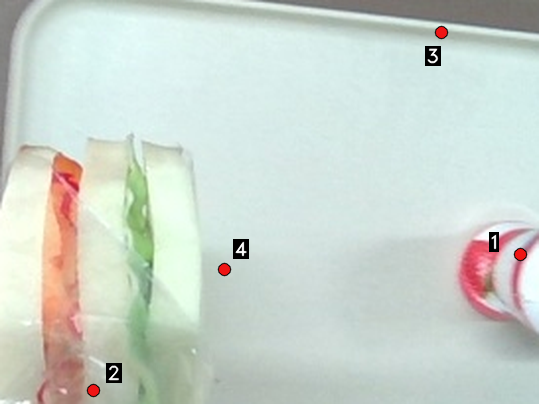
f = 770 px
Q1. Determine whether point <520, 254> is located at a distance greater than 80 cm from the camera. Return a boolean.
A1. false

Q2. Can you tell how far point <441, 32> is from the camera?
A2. 40.2 cm

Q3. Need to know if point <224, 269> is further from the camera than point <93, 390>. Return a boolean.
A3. true

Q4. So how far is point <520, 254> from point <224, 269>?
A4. 13.3 cm

